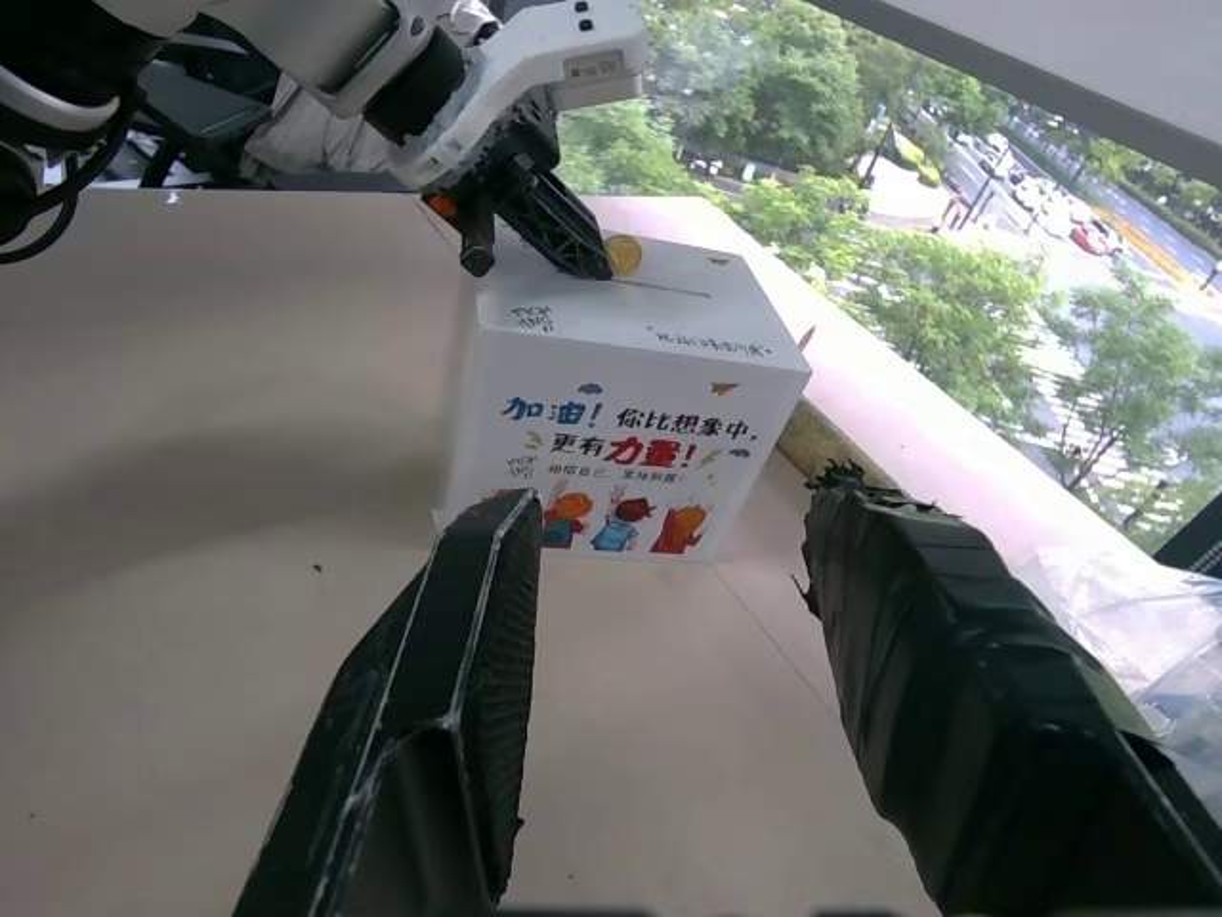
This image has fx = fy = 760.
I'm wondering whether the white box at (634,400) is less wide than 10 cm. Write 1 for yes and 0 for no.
0

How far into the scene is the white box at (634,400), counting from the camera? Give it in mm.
approximately 381 mm

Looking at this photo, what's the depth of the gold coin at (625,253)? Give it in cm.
approximately 41.3 cm

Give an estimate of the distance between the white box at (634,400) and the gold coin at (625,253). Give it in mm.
approximately 88 mm

